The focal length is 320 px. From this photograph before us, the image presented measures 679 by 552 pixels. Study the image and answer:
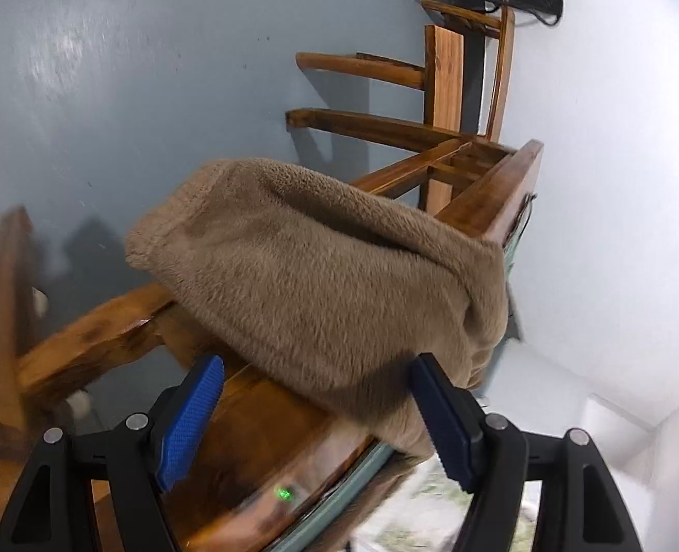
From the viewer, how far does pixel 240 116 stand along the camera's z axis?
0.780m

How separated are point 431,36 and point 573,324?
2.227 meters

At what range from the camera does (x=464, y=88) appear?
60.69 inches

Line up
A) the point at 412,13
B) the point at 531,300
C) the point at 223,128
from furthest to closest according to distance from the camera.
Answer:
the point at 531,300
the point at 412,13
the point at 223,128

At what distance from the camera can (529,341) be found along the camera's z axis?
2.266 m

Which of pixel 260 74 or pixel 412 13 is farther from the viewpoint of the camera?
pixel 412 13

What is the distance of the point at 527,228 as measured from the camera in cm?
184.2

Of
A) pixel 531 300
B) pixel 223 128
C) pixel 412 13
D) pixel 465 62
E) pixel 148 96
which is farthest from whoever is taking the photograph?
pixel 531 300

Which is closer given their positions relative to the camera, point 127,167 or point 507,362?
point 127,167

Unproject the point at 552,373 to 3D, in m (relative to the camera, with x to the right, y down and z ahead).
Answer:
(1.791, 0.799, 2.111)

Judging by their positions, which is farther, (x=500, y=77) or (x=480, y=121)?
(x=480, y=121)

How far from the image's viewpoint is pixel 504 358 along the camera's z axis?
223.8 centimetres

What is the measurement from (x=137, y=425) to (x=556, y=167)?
209.8cm

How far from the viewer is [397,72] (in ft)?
2.481

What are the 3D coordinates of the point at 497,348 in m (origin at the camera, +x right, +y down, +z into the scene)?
(1.300, 0.590, 2.314)

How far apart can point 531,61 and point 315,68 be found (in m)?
1.341

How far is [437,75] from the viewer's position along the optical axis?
0.712 metres

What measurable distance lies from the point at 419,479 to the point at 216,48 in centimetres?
212.0

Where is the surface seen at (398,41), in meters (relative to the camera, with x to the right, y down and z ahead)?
(0.296, -1.090, 1.162)

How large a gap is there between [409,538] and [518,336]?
1.788 m

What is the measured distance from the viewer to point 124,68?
0.467m

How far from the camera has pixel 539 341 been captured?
2.201 m

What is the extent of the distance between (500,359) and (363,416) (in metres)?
2.560
